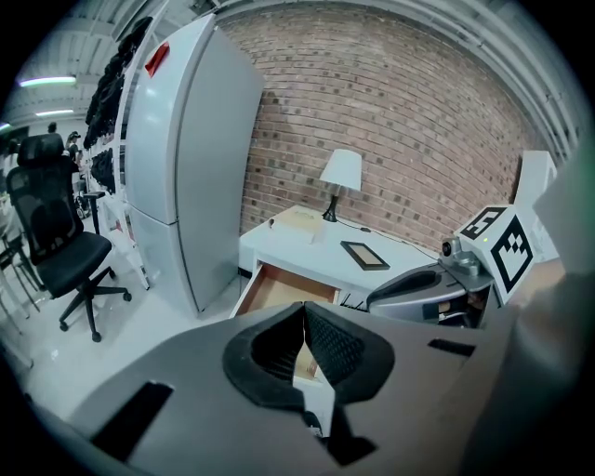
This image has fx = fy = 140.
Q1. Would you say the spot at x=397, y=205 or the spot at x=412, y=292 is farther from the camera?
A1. spot at x=397, y=205

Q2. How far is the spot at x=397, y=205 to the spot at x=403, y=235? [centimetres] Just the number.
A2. 21.3

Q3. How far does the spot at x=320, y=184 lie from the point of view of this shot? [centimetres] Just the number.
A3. 84.2

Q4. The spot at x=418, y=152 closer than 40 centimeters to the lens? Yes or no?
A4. no

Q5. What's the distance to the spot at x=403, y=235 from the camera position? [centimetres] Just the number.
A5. 82.6

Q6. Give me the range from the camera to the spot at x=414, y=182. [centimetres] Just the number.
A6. 69.5

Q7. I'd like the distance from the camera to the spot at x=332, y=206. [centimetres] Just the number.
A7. 74.6

